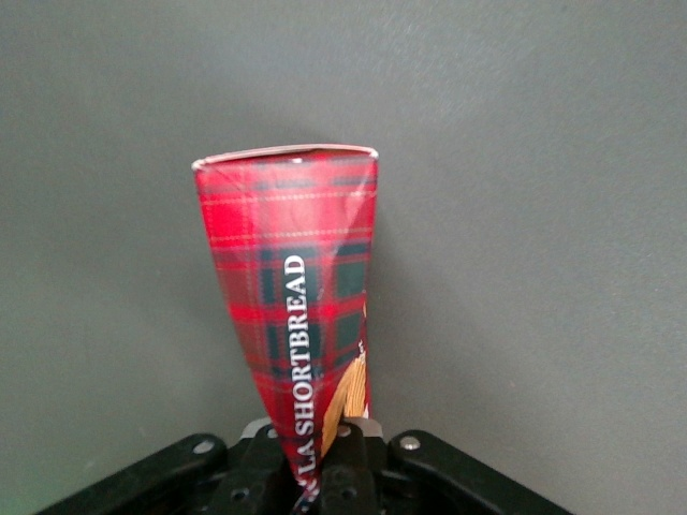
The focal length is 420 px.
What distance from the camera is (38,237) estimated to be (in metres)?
0.224

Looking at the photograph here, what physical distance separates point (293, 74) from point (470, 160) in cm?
9.1

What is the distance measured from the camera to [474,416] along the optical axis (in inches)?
8.27

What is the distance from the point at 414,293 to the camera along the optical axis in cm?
20.3

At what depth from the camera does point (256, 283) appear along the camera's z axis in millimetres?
88

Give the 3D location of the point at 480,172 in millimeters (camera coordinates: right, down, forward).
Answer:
(61, -42, 190)

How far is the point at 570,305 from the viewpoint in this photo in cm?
19.5

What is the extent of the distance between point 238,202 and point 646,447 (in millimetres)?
230

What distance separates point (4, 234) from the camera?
22.6cm

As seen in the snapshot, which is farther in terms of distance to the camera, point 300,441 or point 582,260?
point 582,260

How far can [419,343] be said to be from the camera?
0.207 m

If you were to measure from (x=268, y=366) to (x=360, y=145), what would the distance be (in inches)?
5.09

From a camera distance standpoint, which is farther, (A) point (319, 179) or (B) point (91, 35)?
(B) point (91, 35)

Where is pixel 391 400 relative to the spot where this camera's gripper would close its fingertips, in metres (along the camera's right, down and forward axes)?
(0.035, 0.018, 0.050)

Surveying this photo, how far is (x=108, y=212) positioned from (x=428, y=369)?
18.4 centimetres

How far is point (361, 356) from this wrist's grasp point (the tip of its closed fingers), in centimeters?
2.4

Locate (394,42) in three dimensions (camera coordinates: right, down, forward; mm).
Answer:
(21, -98, 184)

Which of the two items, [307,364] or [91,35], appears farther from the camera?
[91,35]

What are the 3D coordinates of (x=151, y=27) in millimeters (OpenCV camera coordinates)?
(-92, -112, 196)

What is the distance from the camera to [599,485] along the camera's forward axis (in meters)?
0.209

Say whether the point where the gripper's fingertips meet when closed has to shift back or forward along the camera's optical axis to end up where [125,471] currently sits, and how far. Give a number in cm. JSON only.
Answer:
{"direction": "back", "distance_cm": 6.4}

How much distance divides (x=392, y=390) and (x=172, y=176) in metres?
0.155

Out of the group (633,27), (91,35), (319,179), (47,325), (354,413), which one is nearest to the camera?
(319,179)

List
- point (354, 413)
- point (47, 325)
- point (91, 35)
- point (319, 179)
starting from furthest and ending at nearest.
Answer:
1. point (47, 325)
2. point (91, 35)
3. point (354, 413)
4. point (319, 179)

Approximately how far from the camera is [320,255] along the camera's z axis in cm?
8.7

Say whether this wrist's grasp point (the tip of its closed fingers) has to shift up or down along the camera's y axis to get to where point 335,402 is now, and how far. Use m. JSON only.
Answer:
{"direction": "up", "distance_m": 0.017}

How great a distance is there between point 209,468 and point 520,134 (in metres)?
0.176
